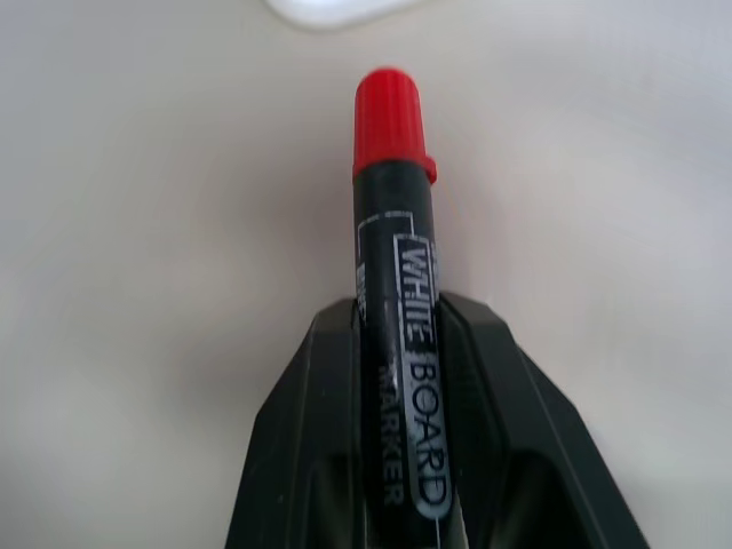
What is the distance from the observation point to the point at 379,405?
7.6 cm

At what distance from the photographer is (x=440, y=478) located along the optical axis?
72mm

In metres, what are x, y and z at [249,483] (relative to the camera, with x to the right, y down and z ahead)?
(-0.014, 0.027, 0.057)

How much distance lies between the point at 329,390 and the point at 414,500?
0.079ft

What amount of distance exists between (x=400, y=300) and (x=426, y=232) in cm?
1.6

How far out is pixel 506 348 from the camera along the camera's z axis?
70 millimetres

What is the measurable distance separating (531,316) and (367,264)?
0.04m

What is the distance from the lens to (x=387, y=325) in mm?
81

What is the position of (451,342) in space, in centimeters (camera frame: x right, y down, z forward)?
(1.6, 1.2, 7.7)

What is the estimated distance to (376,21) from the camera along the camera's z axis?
14.3 cm

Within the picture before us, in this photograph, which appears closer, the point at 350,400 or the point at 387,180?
the point at 350,400

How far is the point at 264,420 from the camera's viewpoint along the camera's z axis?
0.206 ft

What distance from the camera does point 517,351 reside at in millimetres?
69

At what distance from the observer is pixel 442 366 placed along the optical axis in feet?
0.26

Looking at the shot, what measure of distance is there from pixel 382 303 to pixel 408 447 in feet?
0.08

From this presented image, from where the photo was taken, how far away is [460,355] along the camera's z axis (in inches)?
2.84

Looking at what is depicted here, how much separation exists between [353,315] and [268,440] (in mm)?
31

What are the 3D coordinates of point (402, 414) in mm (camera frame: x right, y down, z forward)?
(7, 23, 75)

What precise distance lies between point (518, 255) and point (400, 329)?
4.6 centimetres
